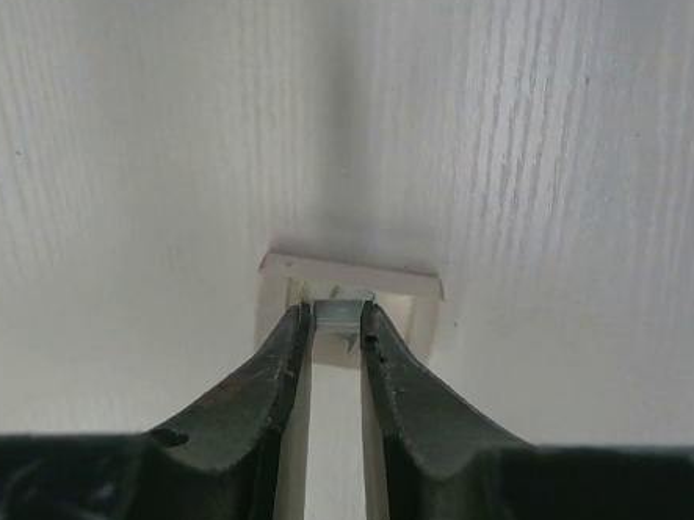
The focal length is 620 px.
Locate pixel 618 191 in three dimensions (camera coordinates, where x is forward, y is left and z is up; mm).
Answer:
(173, -77, 19)

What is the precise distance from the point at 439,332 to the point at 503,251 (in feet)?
0.111

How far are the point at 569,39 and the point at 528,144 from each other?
29 millimetres

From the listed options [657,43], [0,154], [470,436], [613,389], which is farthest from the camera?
[613,389]

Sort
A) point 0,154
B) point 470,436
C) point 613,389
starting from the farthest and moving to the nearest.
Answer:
1. point 613,389
2. point 0,154
3. point 470,436

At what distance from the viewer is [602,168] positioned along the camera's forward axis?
0.171m

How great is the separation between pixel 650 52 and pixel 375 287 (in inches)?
3.88

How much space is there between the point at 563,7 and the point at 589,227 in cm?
6.3

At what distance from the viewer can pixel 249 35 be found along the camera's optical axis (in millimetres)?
160

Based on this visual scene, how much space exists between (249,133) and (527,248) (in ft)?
0.287

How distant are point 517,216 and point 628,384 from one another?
0.238 ft

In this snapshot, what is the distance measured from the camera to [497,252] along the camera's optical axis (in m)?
0.183

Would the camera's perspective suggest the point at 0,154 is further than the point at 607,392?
No

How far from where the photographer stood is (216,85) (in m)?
0.166

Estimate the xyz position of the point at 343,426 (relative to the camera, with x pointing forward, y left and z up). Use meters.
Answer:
(0.215, 0.001, -0.058)

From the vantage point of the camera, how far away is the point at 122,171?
0.584 feet

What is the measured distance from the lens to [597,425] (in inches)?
8.26

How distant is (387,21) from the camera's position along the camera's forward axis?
0.514ft

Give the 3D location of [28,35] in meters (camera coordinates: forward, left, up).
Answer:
(0.162, 0.086, 0.061)

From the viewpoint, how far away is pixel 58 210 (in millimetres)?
184

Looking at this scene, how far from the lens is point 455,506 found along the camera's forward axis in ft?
0.146

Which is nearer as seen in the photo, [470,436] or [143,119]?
[470,436]

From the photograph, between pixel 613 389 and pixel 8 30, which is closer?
pixel 8 30
